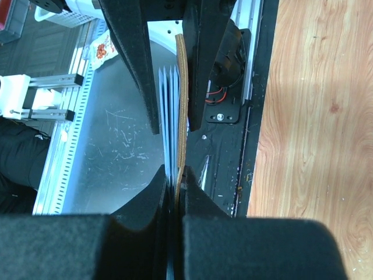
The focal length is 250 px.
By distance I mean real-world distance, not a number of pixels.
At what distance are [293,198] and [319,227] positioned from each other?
40.9 cm

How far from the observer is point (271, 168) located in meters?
0.43

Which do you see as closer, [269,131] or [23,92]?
[269,131]

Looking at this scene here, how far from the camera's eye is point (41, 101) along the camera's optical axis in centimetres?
82.2

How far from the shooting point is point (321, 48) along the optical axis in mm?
431

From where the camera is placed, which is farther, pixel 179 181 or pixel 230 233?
pixel 179 181

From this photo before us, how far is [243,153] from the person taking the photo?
0.46 m

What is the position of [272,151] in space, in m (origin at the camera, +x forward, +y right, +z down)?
(0.435, 0.150, 0.021)

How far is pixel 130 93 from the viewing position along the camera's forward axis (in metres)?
0.64

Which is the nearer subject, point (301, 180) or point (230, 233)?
point (230, 233)

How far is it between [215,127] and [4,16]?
11.002 ft

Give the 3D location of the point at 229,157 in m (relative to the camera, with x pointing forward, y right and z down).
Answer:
(0.471, 0.081, 0.032)

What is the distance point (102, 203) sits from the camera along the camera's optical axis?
1.972ft

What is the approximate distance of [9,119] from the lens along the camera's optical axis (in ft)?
2.91

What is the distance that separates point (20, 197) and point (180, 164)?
3.376 ft

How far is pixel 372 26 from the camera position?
400 millimetres

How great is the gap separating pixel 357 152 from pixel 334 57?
0.17m
